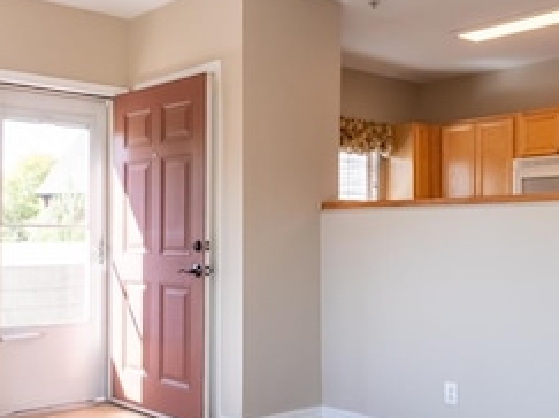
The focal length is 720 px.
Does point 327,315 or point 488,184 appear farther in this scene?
point 488,184

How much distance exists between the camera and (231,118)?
4.14 metres

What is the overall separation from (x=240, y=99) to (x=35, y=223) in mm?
1567

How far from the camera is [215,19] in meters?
4.27

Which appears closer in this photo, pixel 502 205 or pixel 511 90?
pixel 502 205

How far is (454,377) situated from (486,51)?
10.3 feet

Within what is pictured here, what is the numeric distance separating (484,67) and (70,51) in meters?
3.79

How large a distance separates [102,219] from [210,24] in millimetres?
1488

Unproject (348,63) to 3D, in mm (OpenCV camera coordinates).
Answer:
(556, -1252, 6467)

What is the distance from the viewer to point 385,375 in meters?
4.23

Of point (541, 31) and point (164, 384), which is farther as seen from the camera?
point (541, 31)

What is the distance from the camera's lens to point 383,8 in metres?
4.88

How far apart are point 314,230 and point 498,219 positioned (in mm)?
1108

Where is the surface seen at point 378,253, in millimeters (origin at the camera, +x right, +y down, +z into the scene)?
(544, 265, 4284)

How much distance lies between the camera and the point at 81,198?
186 inches

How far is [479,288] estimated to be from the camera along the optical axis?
153 inches

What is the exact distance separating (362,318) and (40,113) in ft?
7.82

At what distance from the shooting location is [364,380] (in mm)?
4314

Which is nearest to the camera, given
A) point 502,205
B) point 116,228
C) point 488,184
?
point 502,205

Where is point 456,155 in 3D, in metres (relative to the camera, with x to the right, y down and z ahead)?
(1.51, -0.46, 6.69)

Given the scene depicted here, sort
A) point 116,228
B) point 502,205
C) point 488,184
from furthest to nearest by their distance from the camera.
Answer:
point 488,184 > point 116,228 > point 502,205

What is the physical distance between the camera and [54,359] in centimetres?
453

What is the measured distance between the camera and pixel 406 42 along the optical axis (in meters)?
5.78
